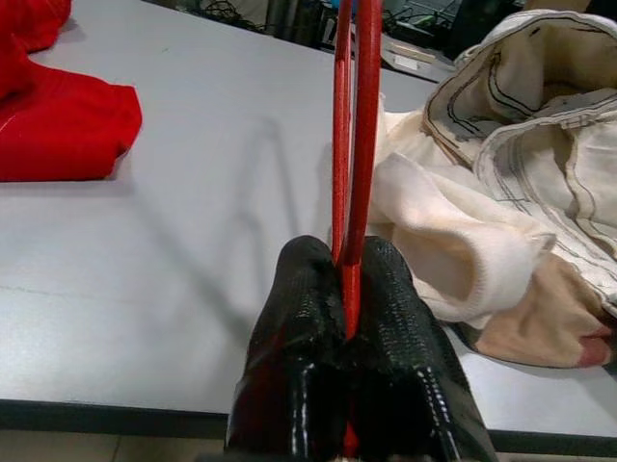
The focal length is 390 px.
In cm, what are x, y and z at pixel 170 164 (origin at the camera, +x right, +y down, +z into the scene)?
(-8.5, -4.1, 24.5)

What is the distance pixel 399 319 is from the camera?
6.4cm

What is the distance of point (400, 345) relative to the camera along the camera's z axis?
0.060 meters

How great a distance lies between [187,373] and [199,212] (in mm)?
98

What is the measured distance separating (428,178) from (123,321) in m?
0.144

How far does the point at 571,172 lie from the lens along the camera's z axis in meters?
0.308

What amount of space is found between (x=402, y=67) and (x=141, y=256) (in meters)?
0.724

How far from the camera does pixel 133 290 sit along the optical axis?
16.1 cm

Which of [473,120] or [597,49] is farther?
[473,120]

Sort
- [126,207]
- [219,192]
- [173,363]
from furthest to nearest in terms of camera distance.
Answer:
[219,192] > [126,207] > [173,363]

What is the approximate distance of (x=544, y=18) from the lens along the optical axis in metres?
0.242

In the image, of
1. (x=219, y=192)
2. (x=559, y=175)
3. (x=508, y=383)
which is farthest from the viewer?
(x=559, y=175)

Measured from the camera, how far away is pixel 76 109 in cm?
23.7

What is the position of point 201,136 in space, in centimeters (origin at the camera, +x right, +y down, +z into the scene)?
(-7.7, -6.8, 28.7)

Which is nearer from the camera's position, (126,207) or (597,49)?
(126,207)

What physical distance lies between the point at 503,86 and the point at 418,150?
0.300 feet

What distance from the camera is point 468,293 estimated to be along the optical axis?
0.477 feet

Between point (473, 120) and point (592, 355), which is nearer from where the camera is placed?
point (592, 355)

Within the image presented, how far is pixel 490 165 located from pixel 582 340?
138 mm

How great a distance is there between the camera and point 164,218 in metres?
0.202

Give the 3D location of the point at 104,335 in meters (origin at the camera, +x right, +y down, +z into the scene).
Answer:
(-0.074, 0.039, 0.143)

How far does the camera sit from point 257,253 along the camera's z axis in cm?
19.9
